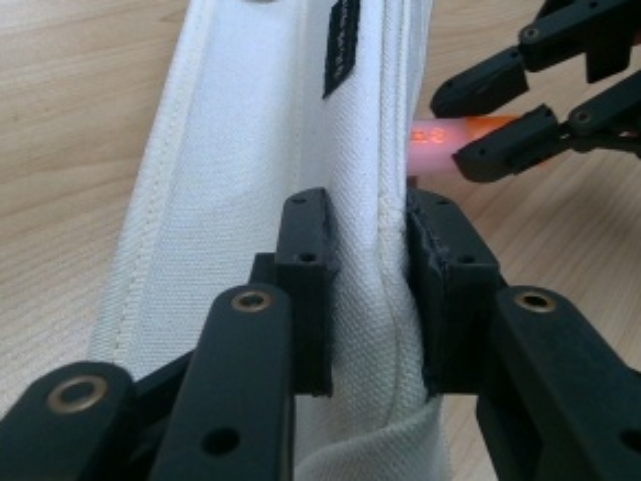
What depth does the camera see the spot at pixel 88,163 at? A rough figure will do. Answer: Roughly 7 in.
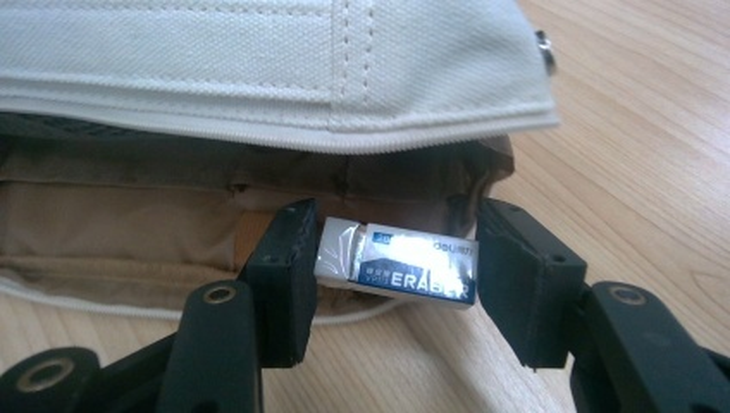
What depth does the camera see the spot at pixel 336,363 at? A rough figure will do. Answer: Roughly 5 in.
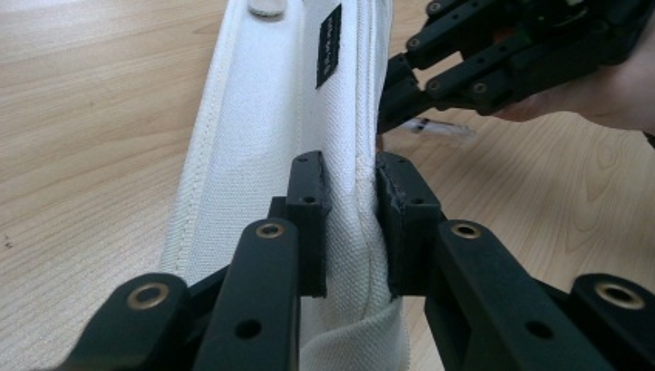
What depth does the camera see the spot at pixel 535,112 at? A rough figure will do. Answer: Roughly 7 in.
